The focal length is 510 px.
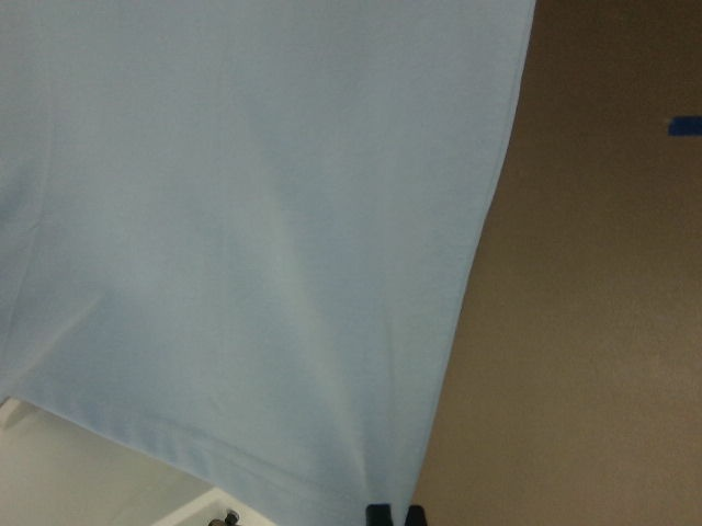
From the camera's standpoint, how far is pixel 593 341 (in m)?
0.308

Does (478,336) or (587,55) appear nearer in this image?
(587,55)

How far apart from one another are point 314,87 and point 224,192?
0.074 m

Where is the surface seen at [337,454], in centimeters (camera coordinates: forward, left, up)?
(26.4, 0.8, -10.0)

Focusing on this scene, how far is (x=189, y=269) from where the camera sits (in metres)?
0.282

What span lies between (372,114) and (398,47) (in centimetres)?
3.7

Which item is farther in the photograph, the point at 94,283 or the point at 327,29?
the point at 94,283

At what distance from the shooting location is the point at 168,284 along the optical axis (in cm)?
28.1

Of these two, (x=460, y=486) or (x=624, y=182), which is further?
(x=460, y=486)

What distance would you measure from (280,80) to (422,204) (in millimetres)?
102

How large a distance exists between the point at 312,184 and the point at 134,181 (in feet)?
0.327

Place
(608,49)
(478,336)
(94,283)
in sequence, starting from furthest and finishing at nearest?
(478,336) → (94,283) → (608,49)

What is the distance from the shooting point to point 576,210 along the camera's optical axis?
0.290 m

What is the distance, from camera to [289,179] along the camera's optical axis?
0.899ft

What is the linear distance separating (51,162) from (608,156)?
1.046 ft

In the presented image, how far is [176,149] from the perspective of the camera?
27.8 cm

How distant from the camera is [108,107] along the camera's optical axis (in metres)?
0.285

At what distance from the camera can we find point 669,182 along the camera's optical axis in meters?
0.271

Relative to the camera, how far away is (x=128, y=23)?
277 mm

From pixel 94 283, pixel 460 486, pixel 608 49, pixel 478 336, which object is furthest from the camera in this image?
pixel 460 486

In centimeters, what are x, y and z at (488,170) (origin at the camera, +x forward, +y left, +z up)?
(28.7, -7.7, 5.2)

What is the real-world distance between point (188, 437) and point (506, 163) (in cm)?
23.4

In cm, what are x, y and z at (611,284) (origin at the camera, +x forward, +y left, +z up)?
(29.5, -15.1, -1.3)
